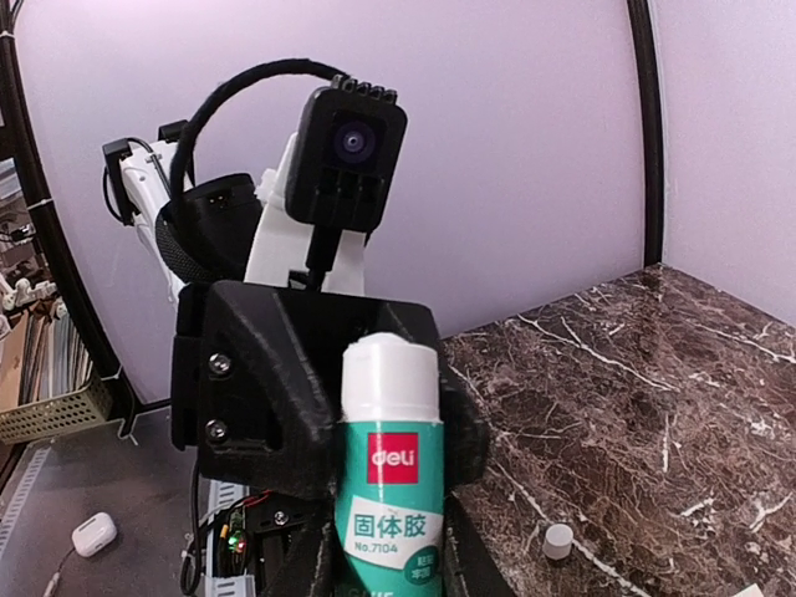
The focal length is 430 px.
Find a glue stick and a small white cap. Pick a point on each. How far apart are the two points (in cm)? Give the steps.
Glue stick: pixel (391, 488), depth: about 7.5 cm
Small white cap: pixel (556, 547), depth: about 28.6 cm
Gap in the image plane: about 21.4 cm
Depth gap = 28.6 - 7.5 = 21.1 cm
Distance = sqrt(gap in the image plane^2 + depth gap^2) = sqrt(21.4^2 + 21.1^2) = 30.1 cm
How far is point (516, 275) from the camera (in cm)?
69.9
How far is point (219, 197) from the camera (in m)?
0.209
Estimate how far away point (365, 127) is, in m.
0.145
